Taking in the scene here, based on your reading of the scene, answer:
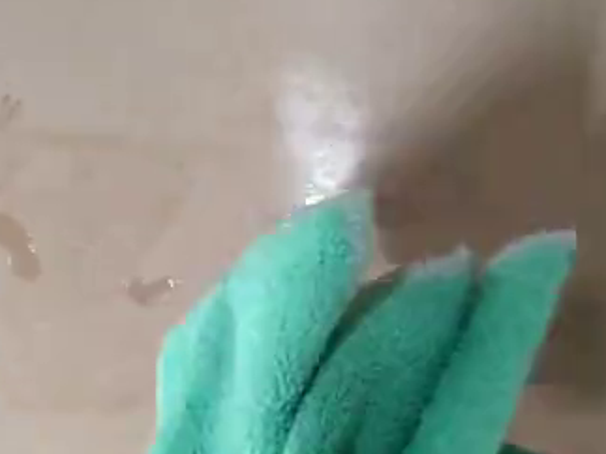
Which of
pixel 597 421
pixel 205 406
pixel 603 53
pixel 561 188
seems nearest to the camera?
pixel 205 406

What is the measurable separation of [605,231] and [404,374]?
4.74 inches

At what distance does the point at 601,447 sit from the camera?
288 mm

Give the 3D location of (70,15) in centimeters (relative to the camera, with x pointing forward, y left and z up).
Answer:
(30.3, 9.2, 8.3)

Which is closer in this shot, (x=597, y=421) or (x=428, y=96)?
(x=428, y=96)

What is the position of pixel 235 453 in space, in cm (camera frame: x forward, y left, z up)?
(18.0, 1.7, -5.7)

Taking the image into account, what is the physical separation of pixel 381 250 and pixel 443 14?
0.302 feet

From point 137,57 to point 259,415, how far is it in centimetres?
17.5

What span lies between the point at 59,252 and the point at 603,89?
9.87 inches

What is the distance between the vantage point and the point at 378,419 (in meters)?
0.173

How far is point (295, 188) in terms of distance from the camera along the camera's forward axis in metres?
0.296

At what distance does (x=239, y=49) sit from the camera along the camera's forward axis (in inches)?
11.14

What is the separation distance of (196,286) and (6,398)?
0.160 meters

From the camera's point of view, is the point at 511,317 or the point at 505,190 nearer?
the point at 511,317

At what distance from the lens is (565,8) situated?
9.30 inches

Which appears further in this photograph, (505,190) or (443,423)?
(505,190)

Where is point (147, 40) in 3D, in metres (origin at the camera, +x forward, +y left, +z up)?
(0.295, 0.060, 0.072)

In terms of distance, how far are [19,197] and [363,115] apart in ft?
0.574

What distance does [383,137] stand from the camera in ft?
0.901

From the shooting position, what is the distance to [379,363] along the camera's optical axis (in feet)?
0.581

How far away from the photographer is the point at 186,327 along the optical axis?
20.8 centimetres

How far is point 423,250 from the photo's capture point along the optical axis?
285 mm

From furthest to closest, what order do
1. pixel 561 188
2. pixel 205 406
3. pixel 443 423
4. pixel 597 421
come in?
pixel 597 421 → pixel 561 188 → pixel 205 406 → pixel 443 423
